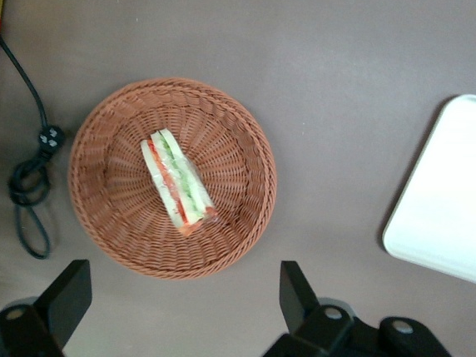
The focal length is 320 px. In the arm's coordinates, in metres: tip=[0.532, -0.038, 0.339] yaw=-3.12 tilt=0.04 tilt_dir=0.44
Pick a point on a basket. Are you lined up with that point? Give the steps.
Basket: pixel (120, 209)
Where the gripper would land: (210, 157)
Error right in the picture ≈ -0.145 m
Error up in the picture ≈ -0.084 m
Picture right, in the arm's axes = (cos(yaw), sin(yaw)) = (cos(-3.12), sin(-3.12)) = (-1.000, -0.022)
Picture up, in the arm's axes = (-sin(yaw), cos(yaw)) = (0.022, -1.000)
Move = error right × picture right + error up × picture up = -0.145 × (-1.000, -0.022) + (-0.084) × (0.022, -1.000) = (0.143, 0.087) m
Target = tip + move = (0.532, -0.038) + (0.143, 0.087) = (0.675, 0.049) m
Length of the move = √(0.143² + 0.087²) = 0.167 m
Lined up (within 0.02 m)? 0.167 ≥ 0.02, so no
